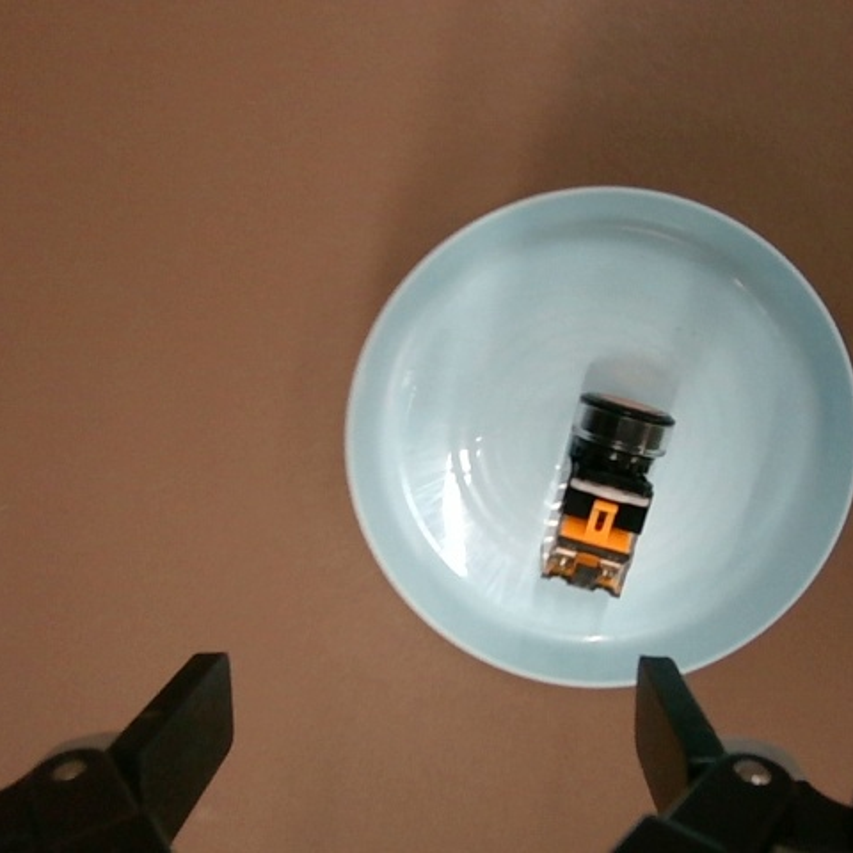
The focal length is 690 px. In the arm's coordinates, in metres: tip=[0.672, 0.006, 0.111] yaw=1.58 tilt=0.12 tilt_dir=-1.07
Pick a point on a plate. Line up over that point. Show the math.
Plate: pixel (624, 292)
Going straight down, the gripper lands at: (483, 548)
Offset right in the image ≈ 0.054 m
Offset up in the image ≈ 0.100 m
Image right, in the arm's axes = (cos(yaw), sin(yaw)) = (cos(1.58), sin(1.58)) = (-0.009, 1.000)
Image up, in the arm's axes = (-sin(yaw), cos(yaw)) = (-1.000, -0.009)
Move = offset right × image right + offset up × image up = 0.054 × (-0.009, 1.000) + 0.100 × (-1.000, -0.009) = (-0.100, 0.053) m
Goal = tip + move = (0.672, 0.006) + (-0.100, 0.053) = (0.572, 0.059) m
Distance to move = √((-0.100)² + 0.053²) = 0.113 m
Lined up to begin with (within 0.02 m)? 0.113 ≥ 0.02, so no
